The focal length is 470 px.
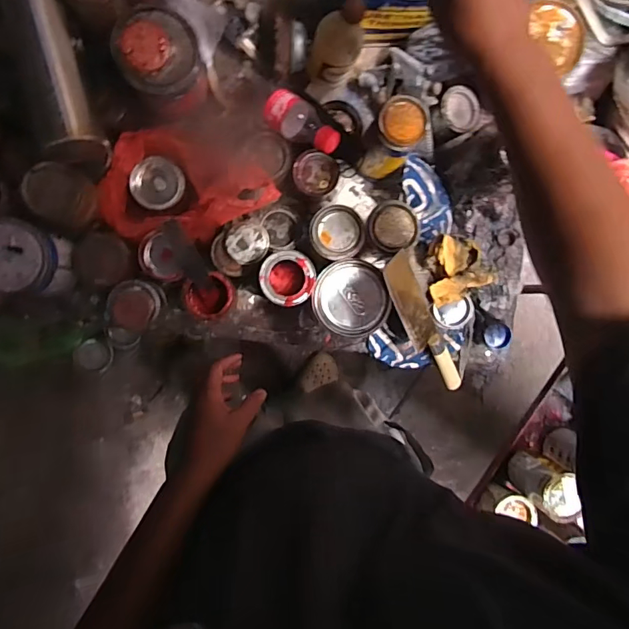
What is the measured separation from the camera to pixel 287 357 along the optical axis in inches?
57.94

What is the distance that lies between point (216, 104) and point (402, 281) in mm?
393

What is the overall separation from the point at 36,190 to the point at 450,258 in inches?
21.53

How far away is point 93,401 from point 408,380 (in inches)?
37.96

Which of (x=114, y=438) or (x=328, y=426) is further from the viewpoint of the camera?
(x=114, y=438)

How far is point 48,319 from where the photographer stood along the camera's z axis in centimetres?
132.6

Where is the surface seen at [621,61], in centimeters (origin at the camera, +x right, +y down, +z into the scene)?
(75.2, -62.0, 115.0)

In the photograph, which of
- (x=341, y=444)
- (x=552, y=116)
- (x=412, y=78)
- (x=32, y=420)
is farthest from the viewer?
(x=32, y=420)

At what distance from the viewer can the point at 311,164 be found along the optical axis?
2.188 ft

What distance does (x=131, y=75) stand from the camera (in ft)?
1.927

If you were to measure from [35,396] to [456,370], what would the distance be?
1267mm

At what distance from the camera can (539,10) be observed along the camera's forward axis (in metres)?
0.620

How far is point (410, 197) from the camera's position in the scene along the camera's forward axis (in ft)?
2.248

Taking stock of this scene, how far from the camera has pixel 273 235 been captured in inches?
26.42

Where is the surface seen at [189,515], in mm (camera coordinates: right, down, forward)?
(-129, 207, 484)

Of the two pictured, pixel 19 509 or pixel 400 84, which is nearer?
pixel 400 84

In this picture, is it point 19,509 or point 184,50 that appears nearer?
point 184,50

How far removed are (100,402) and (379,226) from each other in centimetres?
113.5

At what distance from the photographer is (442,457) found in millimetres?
1530

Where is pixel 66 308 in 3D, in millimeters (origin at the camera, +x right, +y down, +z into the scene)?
(-391, -9, 740)

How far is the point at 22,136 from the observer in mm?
631

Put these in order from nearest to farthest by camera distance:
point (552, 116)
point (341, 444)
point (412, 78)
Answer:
point (552, 116) < point (341, 444) < point (412, 78)

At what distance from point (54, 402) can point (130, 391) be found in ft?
0.766
